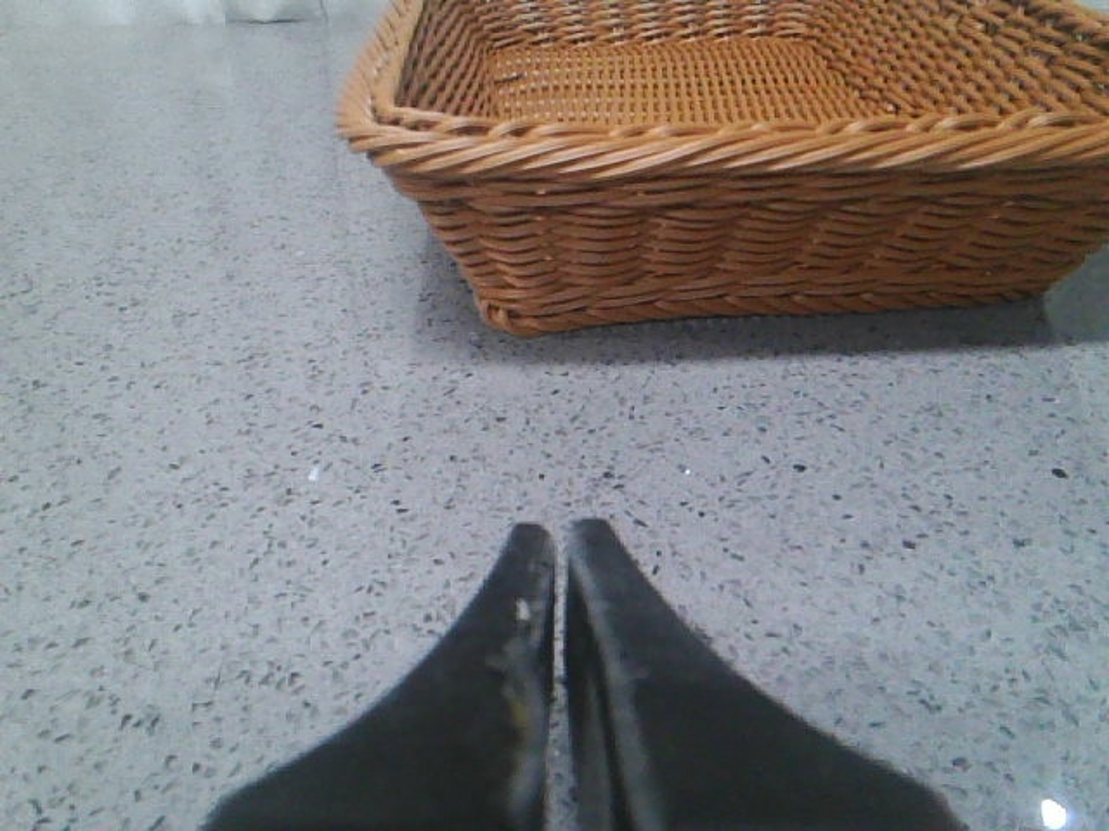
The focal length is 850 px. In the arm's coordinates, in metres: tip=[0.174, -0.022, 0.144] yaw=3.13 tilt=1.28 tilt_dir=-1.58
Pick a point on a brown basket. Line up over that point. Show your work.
Brown basket: pixel (745, 225)
Where the gripper would land: (545, 776)
Offset right in the picture ≈ 0.047 m
Offset up in the picture ≈ 0.115 m
Picture right, in the arm's axes = (cos(yaw), sin(yaw)) = (cos(3.13), sin(3.13)) = (-1.000, 0.012)
Picture up, in the arm's axes = (-sin(yaw), cos(yaw)) = (-0.012, -1.000)
Move = offset right * picture right + offset up * picture up = 0.047 * (-1.000, 0.012) + 0.115 * (-0.012, -1.000) = (-0.048, -0.114) m
Goal = tip + move = (0.174, -0.022) + (-0.048, -0.114) = (0.126, -0.136) m
Distance to move = sqrt((-0.048)^2 + (-0.114)^2) = 0.124 m
Lined up before the move (within 0.02 m)? 0.124 >= 0.02, so no
